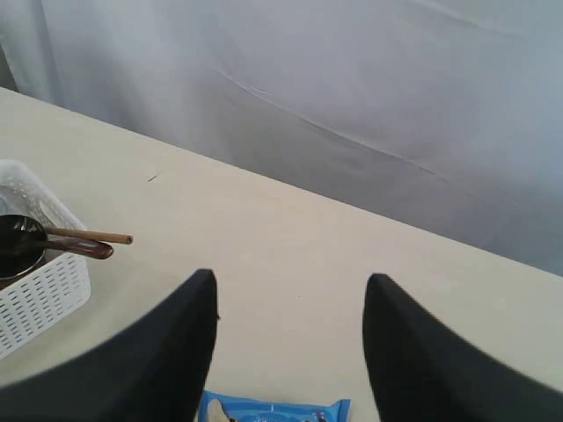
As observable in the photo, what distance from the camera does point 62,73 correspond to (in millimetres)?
1090

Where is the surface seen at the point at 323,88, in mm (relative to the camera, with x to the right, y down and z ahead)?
(80, -196, 812)

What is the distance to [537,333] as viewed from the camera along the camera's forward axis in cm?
47.3

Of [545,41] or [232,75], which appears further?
[232,75]

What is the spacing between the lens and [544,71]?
0.630 metres

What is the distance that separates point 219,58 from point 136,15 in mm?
194

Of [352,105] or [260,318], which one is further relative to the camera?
[352,105]

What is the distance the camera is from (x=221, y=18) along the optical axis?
81.3 cm

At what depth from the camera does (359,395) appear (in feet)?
1.316

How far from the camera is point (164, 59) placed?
3.061ft

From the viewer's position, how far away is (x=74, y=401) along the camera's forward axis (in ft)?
0.182

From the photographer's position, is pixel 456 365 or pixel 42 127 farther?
pixel 42 127

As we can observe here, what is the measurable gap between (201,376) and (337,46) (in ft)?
2.352

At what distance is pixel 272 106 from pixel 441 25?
14.12 inches

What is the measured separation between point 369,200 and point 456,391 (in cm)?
89.2

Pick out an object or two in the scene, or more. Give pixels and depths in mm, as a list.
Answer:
- pale grey-white cloth backdrop [353,88]: 785 mm

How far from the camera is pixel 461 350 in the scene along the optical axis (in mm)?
79

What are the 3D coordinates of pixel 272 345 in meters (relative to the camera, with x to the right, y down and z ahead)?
(-0.008, 0.149, 0.427)
